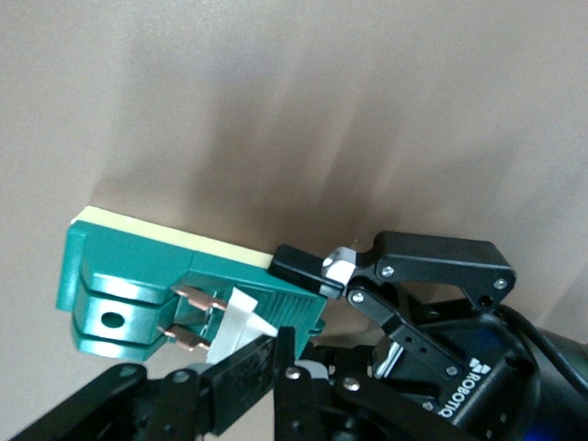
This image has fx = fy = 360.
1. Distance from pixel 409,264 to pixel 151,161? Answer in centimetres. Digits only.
12.4
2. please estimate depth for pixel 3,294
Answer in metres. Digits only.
0.178
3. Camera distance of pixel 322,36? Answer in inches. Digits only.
5.9
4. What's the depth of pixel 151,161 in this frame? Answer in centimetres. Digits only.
16.2
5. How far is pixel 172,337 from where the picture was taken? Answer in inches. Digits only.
6.1
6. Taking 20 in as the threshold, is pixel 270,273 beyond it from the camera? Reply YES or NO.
NO
